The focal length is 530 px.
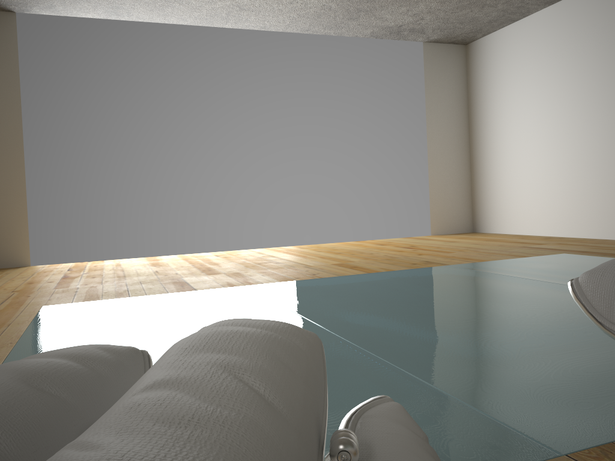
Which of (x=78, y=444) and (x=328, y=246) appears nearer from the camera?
(x=78, y=444)

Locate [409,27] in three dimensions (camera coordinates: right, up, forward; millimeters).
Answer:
(1176, 2151, 6113)

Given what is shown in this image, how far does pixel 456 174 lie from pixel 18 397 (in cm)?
692

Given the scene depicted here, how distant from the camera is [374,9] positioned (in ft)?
18.0

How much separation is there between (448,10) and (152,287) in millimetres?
4255

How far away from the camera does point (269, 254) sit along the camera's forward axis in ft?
17.2

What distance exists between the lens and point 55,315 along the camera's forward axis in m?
2.57

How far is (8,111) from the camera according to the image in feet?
16.7

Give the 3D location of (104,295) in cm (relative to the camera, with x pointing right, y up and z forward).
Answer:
(-119, -47, 311)

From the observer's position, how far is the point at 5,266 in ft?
16.7

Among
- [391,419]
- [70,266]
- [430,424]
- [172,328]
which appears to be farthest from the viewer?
[70,266]

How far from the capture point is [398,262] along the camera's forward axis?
4093mm

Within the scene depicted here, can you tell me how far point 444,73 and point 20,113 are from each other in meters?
4.91

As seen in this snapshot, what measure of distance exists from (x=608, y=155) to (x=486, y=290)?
3.22m

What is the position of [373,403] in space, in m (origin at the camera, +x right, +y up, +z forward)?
(0.06, -0.17, 0.48)

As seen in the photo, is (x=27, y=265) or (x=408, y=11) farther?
(x=408, y=11)

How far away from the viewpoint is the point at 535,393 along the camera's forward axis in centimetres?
128

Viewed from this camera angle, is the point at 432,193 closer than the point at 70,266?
No

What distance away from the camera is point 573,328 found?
1875 millimetres

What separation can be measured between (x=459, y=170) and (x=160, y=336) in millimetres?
5591

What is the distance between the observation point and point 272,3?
5.19 meters

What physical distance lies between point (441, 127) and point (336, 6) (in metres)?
2.25

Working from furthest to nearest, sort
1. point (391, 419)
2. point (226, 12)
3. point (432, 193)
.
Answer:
point (432, 193) → point (226, 12) → point (391, 419)
